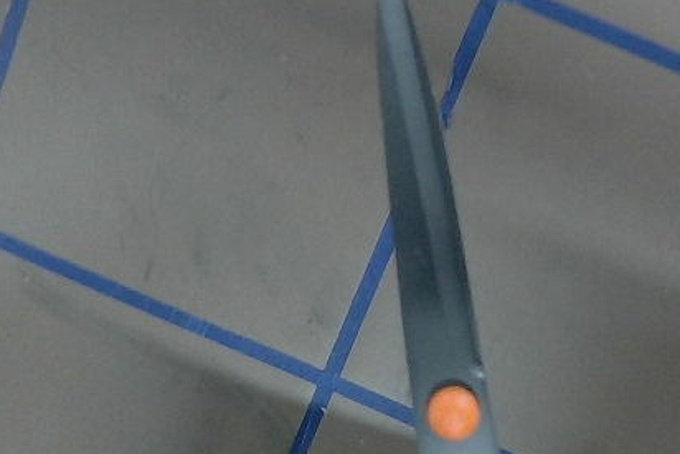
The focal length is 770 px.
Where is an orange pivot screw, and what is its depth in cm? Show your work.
Position in the image: (453, 405)
Opposite edges: (454, 385), (454, 439)
Size in pixels = 439 − 385 = 54 px
True size ≈ 1.1 cm
Distance = focal length × true size / size in pixels = 770 × 1.1 / 54 = 15.7 cm
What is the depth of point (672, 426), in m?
0.431
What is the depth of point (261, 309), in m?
0.439
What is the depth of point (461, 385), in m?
0.145
